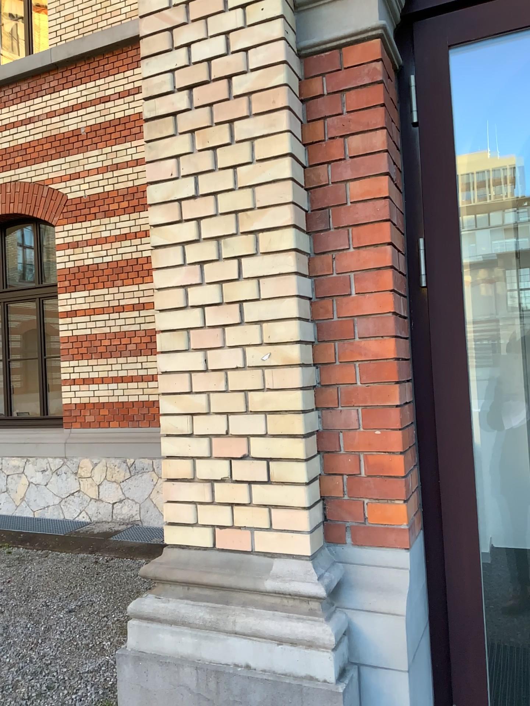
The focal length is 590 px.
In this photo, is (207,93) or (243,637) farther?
(207,93)

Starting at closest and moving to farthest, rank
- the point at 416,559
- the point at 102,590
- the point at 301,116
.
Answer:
the point at 416,559, the point at 301,116, the point at 102,590

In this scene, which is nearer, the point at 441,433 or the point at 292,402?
the point at 292,402

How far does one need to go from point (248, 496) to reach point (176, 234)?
0.86 meters

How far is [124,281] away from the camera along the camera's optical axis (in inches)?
78.9

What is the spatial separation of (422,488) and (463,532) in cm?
20

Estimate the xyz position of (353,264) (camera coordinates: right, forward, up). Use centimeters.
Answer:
(27, 180, 25)

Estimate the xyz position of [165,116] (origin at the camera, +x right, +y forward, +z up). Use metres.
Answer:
(-0.32, 1.92, 0.75)

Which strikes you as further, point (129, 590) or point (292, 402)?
point (129, 590)

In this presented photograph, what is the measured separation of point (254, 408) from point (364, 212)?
0.69 metres

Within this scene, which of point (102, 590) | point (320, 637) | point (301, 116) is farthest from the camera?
point (102, 590)

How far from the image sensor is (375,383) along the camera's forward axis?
1769mm

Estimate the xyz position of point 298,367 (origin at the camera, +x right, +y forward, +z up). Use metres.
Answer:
(0.10, 1.79, -0.07)

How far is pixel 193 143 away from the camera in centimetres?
188

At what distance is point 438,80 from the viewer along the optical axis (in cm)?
195

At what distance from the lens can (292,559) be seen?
1720 mm

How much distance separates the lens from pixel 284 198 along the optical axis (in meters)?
1.76

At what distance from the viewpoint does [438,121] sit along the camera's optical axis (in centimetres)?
192

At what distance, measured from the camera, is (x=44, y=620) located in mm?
3846

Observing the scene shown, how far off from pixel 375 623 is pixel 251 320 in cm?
95

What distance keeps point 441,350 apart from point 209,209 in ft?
2.88

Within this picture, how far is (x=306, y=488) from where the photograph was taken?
5.68 feet

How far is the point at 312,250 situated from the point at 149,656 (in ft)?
4.44
